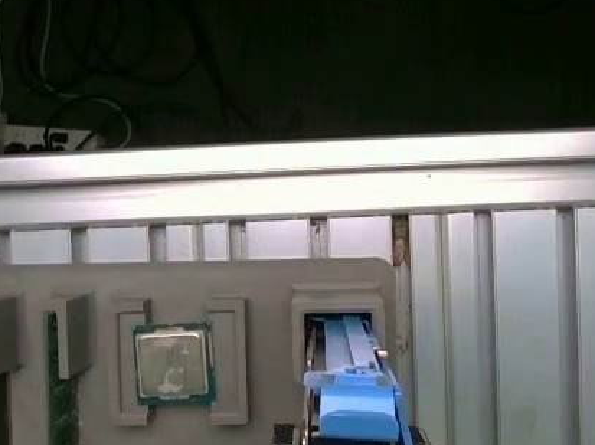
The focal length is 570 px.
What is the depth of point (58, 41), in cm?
110.4
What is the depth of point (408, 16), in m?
1.078
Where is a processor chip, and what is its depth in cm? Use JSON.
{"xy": [173, 353], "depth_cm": 26.0}
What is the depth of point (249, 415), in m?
0.271
